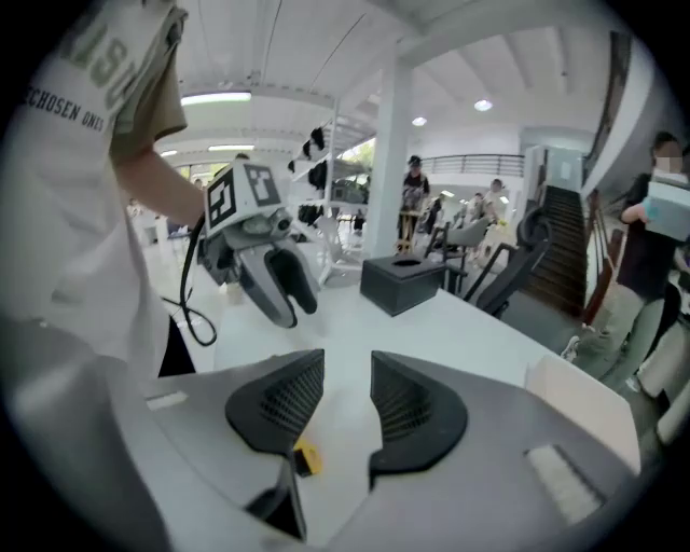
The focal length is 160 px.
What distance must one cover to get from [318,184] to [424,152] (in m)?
5.297

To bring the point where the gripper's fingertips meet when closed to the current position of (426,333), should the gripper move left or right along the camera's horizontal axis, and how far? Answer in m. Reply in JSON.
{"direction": "right", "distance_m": 0.163}

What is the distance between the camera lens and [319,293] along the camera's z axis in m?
0.414

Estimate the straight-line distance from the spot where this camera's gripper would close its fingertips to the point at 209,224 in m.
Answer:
0.186

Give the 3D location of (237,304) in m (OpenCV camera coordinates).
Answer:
(-0.262, 0.076, 0.326)

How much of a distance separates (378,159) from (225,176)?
1600 millimetres

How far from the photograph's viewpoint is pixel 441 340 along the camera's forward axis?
286 millimetres

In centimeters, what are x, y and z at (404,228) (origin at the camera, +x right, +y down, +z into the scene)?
(85.2, -69.3, 242.8)

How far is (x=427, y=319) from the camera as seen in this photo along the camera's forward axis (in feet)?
1.134

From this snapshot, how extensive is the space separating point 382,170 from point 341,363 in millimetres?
1572

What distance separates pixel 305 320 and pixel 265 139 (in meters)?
5.158

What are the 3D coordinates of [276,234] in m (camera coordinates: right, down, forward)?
(-0.099, -0.050, 0.202)

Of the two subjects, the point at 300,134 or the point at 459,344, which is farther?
the point at 300,134

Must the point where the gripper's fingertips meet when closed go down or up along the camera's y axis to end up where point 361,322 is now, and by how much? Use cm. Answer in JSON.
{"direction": "down", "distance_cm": 5.2}

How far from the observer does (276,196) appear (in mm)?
184

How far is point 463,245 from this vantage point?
1155mm

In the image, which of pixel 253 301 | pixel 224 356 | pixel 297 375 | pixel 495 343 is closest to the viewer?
pixel 297 375

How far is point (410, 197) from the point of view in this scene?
220.6 centimetres

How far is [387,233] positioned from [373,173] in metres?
0.619

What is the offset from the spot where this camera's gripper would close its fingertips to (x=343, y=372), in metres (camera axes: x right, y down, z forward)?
(-0.004, 0.095, 0.109)

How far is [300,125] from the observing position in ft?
9.437

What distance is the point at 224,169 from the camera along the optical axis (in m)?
0.134

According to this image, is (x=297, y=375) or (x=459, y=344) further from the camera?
(x=459, y=344)

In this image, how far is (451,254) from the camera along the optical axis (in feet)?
4.153

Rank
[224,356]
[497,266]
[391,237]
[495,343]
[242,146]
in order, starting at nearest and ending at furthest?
1. [224,356]
2. [495,343]
3. [497,266]
4. [391,237]
5. [242,146]

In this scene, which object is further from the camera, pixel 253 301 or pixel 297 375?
pixel 253 301

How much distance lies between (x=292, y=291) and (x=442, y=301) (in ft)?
1.332
